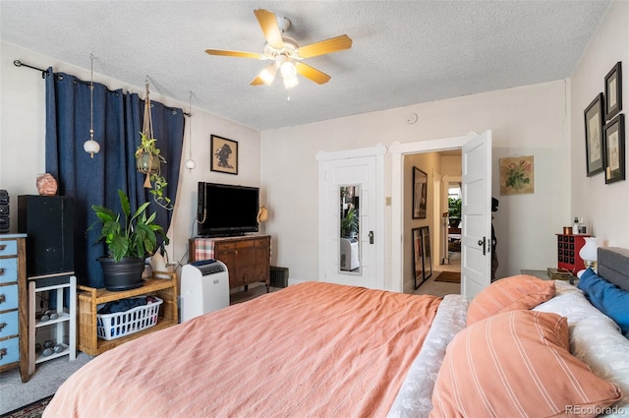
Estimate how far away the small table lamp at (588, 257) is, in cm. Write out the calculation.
Endpoints: (585, 237), (583, 273)
Real span ≈ 23.8 cm
Span in pixels = √((585 − 583)² + (273 − 237)²) = 36 px
Focal length ≈ 310 px
Distance from the camera = focal length × real span / span in pixels = 310 × 23.8 / 36 = 204.9 cm
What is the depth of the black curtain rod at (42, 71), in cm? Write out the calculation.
Endpoints: (13, 60), (45, 74)
Real span ≈ 30.3 cm
Span in pixels = √((45 − 13)² + (74 − 60)²) = 35 px
Distance from the camera = focal length × real span / span in pixels = 310 × 30.3 / 35 = 268.4 cm
